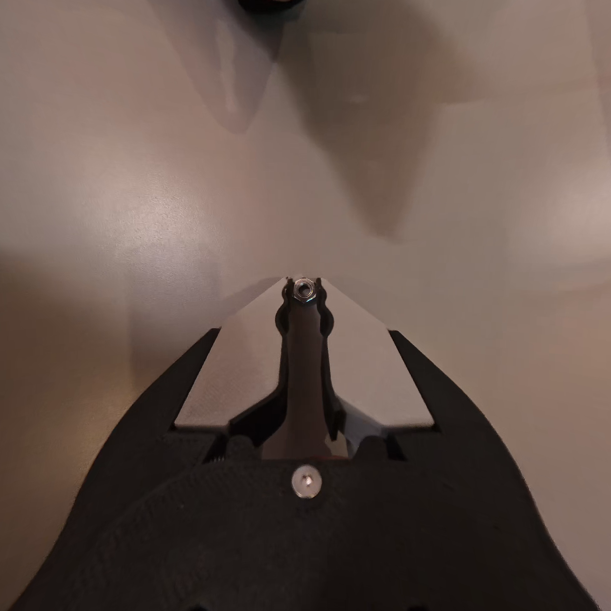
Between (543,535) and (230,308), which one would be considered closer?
(543,535)

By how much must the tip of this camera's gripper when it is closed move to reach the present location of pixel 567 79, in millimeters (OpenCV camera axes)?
(191, -150, 34)

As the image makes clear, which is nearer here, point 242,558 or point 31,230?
point 242,558

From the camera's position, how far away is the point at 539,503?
149 mm

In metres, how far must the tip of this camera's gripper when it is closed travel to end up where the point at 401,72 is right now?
0.16

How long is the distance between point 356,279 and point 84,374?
163mm

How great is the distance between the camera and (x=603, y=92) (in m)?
0.19

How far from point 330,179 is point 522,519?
0.560ft

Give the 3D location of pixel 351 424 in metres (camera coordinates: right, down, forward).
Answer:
(0.013, 0.032, 0.069)

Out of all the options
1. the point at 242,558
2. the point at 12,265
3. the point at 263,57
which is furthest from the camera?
the point at 263,57

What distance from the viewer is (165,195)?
157 millimetres

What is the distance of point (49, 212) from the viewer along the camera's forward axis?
0.15 m

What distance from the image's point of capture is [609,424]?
0.518 feet

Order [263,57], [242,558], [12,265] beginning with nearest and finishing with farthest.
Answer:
[242,558] → [12,265] → [263,57]

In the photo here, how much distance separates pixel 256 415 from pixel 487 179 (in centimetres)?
20.6

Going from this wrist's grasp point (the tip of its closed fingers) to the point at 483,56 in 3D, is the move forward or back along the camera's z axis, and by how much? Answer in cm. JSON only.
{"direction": "forward", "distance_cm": 3.2}

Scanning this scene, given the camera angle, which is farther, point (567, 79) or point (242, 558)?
point (567, 79)

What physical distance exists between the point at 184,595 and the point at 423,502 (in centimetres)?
4.1

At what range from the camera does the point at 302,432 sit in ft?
0.48

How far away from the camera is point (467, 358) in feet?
0.52

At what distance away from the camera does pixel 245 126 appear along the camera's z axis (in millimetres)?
166

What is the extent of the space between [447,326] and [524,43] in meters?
0.22

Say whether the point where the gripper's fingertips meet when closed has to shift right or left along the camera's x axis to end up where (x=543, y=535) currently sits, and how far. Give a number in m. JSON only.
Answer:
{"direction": "right", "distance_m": 0.043}

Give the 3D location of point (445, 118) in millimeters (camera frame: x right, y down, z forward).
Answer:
(96, -129, 176)

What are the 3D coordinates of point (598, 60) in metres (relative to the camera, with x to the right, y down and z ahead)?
(0.218, -0.182, 0.191)

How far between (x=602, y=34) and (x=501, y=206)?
0.17 metres

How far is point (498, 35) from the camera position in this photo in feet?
0.61
